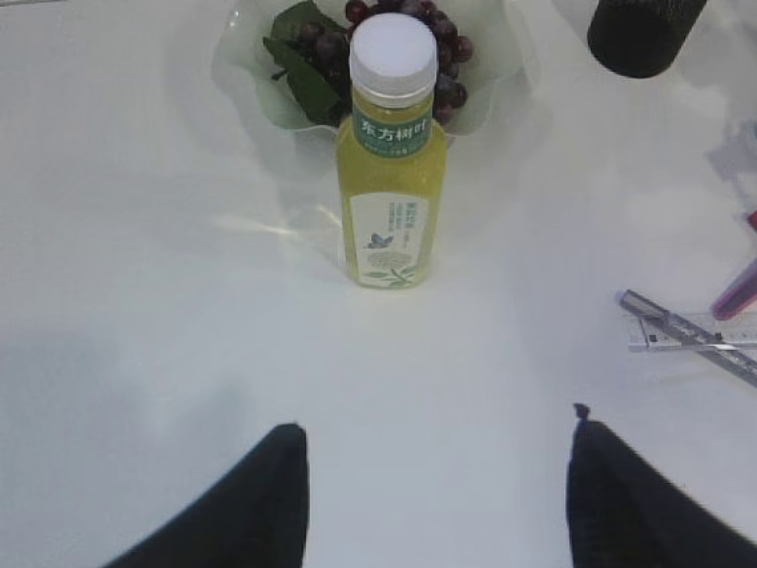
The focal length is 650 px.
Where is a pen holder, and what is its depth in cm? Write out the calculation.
Position in the image: (636, 36)
Endpoints: (587, 39), (684, 39)
Apparent size = 684 − 587 = 97 px
Actual size ≈ 8.0 cm
Distance = focal length × actual size ÷ apparent size = 650 × 8.0 ÷ 97 = 53.6 cm
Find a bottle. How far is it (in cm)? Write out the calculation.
Position in the image: (391, 145)
Endpoints: (337, 150), (446, 150)
Apparent size = 446 − 337 = 109 px
Actual size ≈ 5.9 cm
Distance = focal length × actual size ÷ apparent size = 650 × 5.9 ÷ 109 = 35.2 cm
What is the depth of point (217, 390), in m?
0.432
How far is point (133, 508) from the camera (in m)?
0.399
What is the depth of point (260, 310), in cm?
45.7
